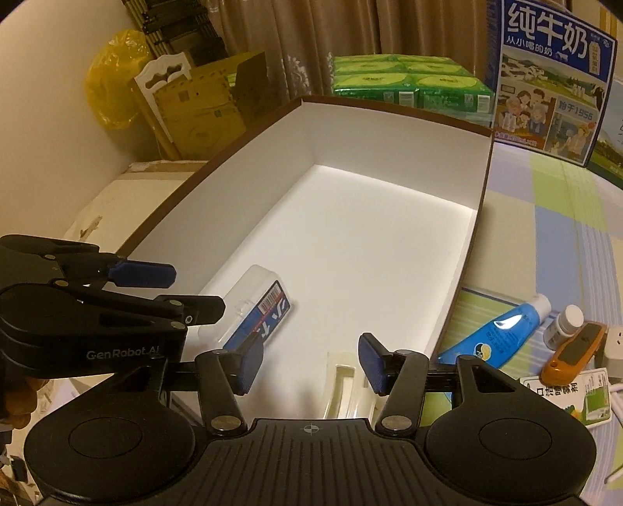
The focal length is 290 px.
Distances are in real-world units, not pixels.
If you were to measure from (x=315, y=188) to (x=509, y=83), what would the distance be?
0.366m

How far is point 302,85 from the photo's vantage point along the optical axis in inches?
55.87

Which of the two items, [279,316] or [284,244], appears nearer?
[279,316]

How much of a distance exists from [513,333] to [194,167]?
114.5 centimetres

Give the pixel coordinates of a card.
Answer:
[576,393]

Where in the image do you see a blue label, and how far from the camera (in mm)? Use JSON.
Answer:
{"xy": [259, 311], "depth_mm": 238}

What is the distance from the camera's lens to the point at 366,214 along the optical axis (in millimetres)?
347

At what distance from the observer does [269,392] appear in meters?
0.242

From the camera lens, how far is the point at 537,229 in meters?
0.292

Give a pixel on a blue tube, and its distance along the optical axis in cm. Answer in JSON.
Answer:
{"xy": [498, 331], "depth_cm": 22.5}

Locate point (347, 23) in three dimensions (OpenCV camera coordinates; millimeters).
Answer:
(168, -1183, 1032)

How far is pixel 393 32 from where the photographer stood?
919mm

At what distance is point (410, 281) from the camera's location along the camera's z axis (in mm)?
284

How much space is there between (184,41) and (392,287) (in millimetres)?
1720

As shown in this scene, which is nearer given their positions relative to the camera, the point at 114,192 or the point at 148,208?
the point at 148,208

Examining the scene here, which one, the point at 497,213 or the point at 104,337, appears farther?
the point at 497,213

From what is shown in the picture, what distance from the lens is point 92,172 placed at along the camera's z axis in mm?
1058

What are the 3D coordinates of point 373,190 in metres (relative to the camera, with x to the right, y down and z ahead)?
(0.081, -0.103, 0.370)

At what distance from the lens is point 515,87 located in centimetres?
31.1

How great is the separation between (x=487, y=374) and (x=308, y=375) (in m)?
0.192

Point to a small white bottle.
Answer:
[564, 325]
